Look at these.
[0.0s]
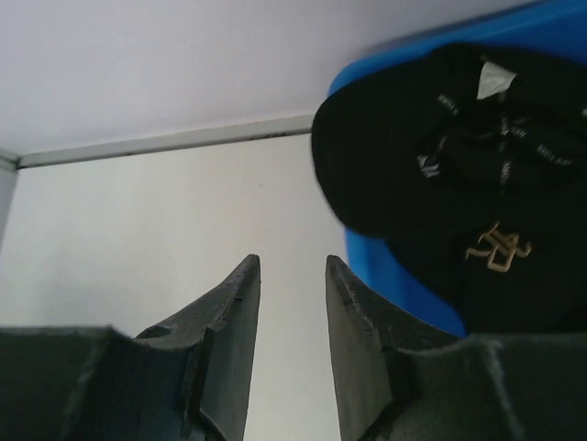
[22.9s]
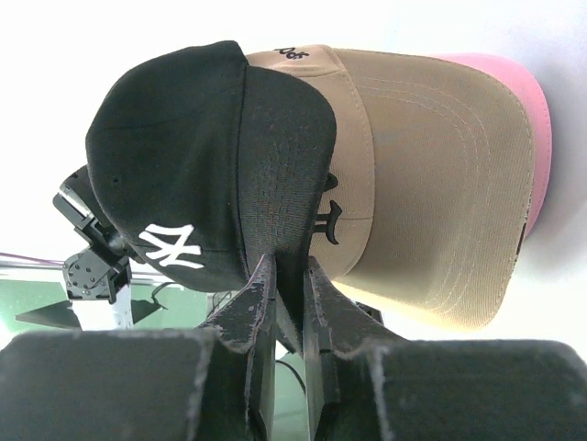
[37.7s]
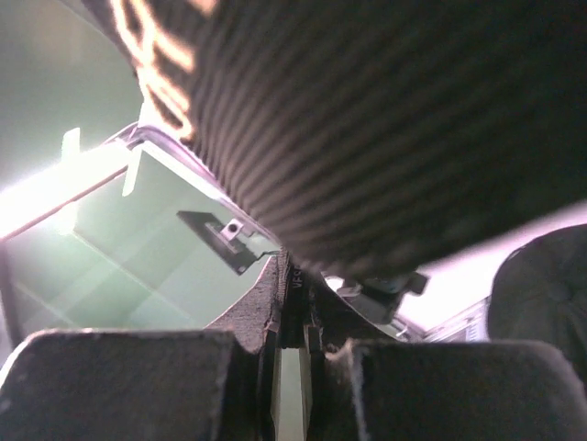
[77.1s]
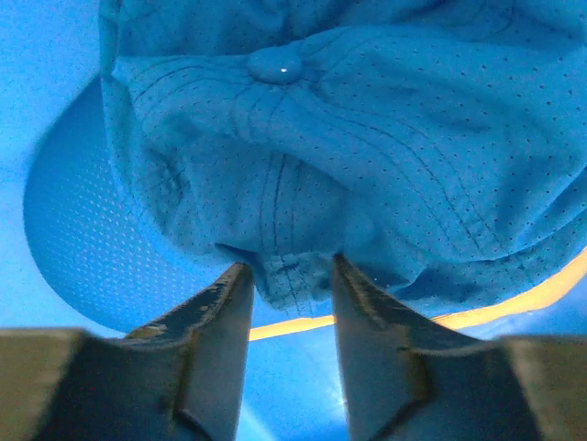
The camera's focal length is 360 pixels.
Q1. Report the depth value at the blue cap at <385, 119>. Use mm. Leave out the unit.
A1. 118

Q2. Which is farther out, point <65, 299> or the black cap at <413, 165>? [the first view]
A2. point <65, 299>

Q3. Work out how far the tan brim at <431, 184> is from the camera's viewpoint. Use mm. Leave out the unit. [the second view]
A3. 178

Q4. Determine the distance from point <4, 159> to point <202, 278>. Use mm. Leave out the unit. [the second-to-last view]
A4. 1126

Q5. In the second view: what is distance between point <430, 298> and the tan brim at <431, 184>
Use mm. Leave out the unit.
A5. 64

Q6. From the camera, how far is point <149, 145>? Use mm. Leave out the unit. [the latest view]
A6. 137

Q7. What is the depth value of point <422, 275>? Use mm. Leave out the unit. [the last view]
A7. 132

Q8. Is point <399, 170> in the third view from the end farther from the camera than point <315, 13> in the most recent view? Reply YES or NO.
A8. YES.

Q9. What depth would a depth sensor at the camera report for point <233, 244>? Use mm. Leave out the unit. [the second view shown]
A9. 172

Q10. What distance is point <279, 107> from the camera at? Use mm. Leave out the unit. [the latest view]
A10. 121

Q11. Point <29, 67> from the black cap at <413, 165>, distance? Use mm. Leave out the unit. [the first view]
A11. 464

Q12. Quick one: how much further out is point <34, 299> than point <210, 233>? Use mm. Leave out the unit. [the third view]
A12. 1740

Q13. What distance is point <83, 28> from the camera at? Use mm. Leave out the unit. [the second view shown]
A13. 545

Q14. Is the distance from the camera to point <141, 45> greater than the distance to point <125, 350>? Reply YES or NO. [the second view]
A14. YES.

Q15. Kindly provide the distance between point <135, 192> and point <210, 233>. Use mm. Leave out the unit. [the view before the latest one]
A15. 750

